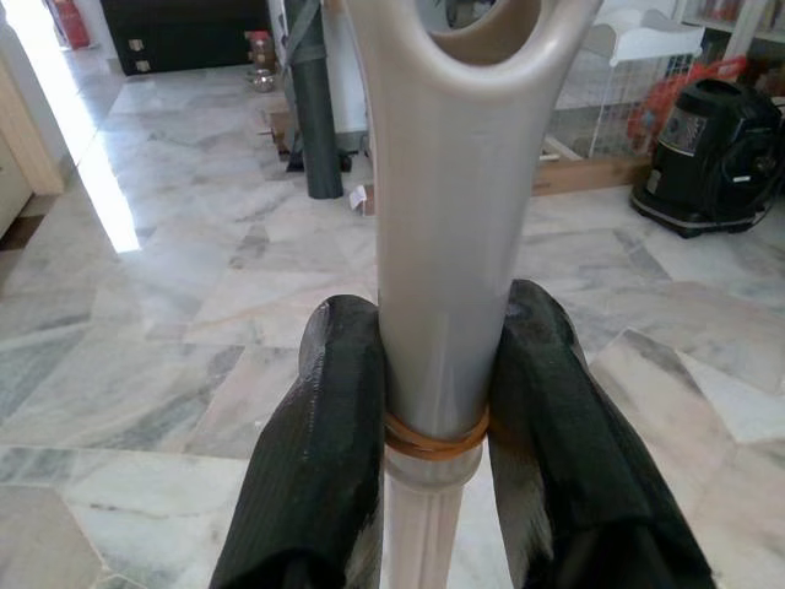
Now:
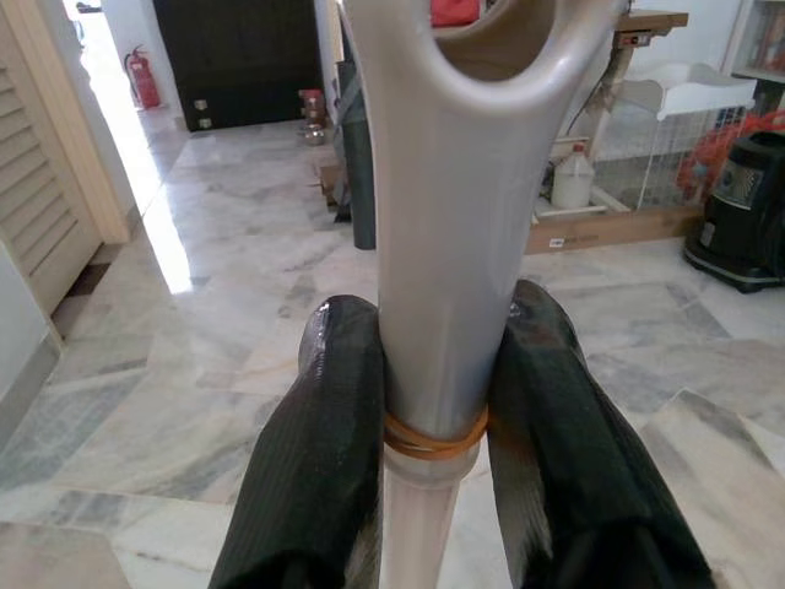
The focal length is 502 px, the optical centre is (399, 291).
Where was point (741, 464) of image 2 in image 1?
[676, 394]
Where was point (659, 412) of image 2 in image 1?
[604, 350]
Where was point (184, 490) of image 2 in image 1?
[137, 441]
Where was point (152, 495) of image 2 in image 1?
[104, 448]
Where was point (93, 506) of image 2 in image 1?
[40, 462]
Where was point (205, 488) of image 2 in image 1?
[159, 439]
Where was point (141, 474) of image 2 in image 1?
[91, 428]
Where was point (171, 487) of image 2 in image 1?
[123, 440]
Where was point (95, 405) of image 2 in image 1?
[36, 362]
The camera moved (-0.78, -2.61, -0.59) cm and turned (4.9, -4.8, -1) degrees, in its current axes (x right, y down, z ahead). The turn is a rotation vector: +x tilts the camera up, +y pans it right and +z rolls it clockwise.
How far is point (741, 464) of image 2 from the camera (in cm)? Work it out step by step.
In image 1: (676, 394)
Lens distortion: small
Without the rotation = (676, 394) rotated by (-4.9, 4.8, 1) degrees = (739, 452)
Parallax in y = 452 - 464 = -12 px
Pixels from centre = 452 - 291 = 161 px
Depth = (focal length * move down - pixels from centre * move ahead) / parallax = (502 * (-2.61) - 161 * (-0.59)) / (-12) = (-1310.22 - (-94.99)) / (-12) = -1215.23 / (-12) = 101.3 cm
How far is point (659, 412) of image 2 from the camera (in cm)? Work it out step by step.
In image 1: (604, 350)
Lens distortion: small
Without the rotation = (604, 350) rotated by (-4.9, 4.8, 1) degrees = (657, 401)
Parallax in y = 401 - 412 = -11 px
Pixels from centre = 401 - 291 = 110 px
Depth = (focal length * move down - pixels from centre * move ahead) / parallax = (502 * (-2.61) - 110 * (-0.59)) / (-11) = (-1310.22 - (-64.9)) / (-11) = -1245.32 / (-11) = 113.2 cm
